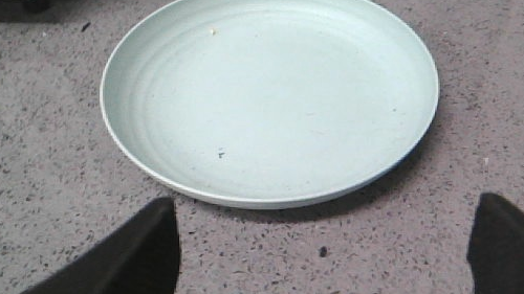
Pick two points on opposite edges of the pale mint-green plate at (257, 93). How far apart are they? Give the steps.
Physical span ≈ 19.6 cm
Edges: (101, 95), (437, 95)
Span in the image = 437 - 101 = 336 px
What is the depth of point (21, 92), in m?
0.33
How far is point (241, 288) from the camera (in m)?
0.24
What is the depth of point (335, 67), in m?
0.36
